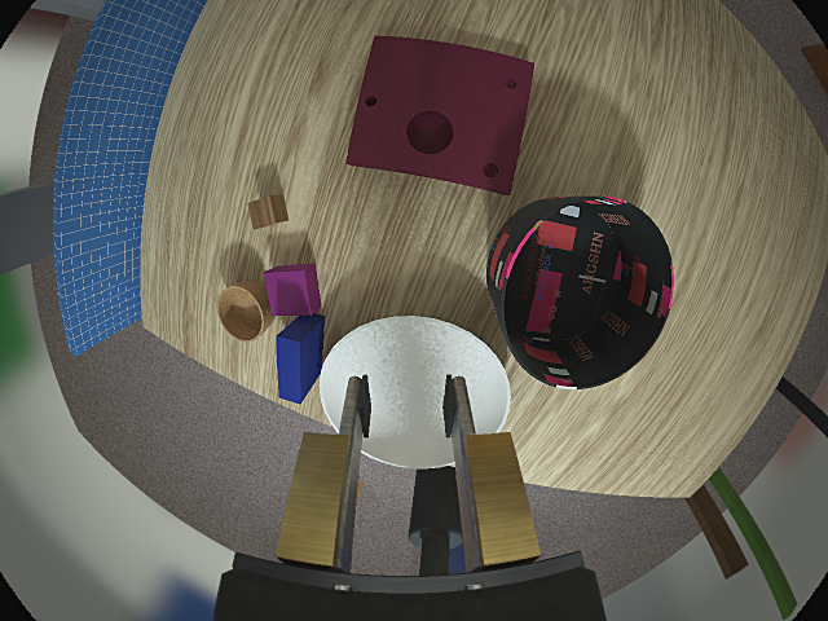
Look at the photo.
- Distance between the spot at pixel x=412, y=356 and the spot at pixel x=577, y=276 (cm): 17.1 cm
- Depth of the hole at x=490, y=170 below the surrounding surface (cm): 0.5 cm
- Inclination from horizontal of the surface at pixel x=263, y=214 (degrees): 0 deg
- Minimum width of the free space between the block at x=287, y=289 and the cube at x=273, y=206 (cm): 3.9 cm
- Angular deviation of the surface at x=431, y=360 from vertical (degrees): 90 deg
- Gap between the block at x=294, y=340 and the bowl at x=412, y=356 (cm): 1.0 cm
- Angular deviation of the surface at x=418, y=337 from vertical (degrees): 61 deg
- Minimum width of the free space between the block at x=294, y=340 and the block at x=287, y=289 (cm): 0.5 cm
